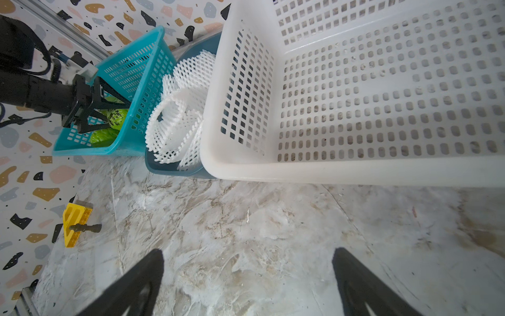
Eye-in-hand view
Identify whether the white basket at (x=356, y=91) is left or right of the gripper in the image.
For the white basket at (x=356, y=91), it's right.
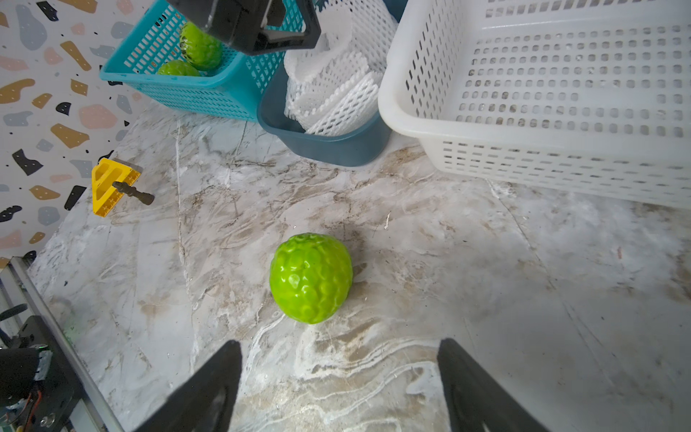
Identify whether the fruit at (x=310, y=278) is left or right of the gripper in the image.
For the fruit at (x=310, y=278), it's left.
